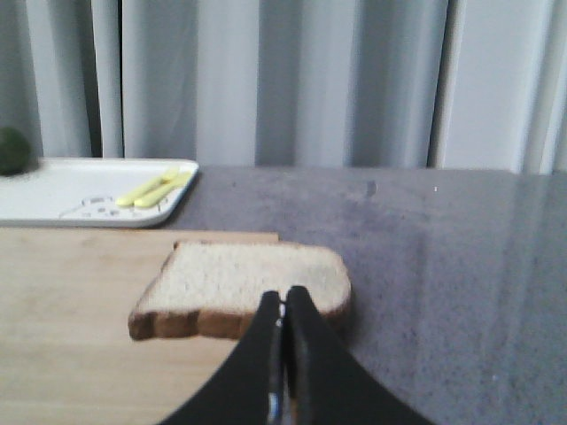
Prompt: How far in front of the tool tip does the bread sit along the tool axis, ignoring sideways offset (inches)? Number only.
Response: 6.1

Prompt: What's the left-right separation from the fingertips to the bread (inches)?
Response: left 2.1

